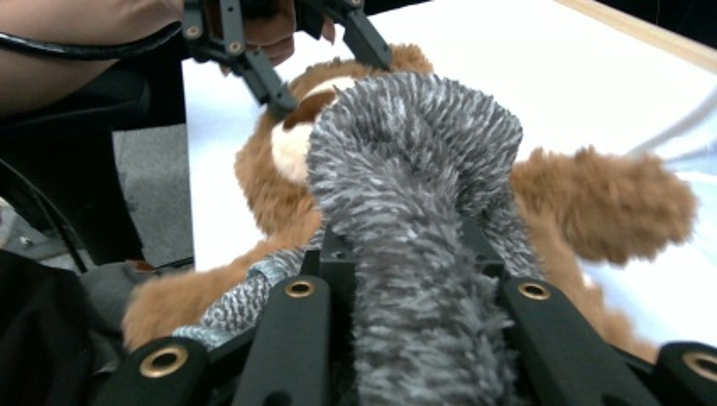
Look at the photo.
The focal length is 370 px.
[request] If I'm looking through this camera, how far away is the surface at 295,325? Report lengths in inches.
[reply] About 2.5 in
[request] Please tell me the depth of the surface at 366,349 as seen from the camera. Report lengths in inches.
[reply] About 2.4 in
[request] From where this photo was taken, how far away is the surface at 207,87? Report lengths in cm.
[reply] About 42.5 cm
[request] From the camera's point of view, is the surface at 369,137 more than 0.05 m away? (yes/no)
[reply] Yes
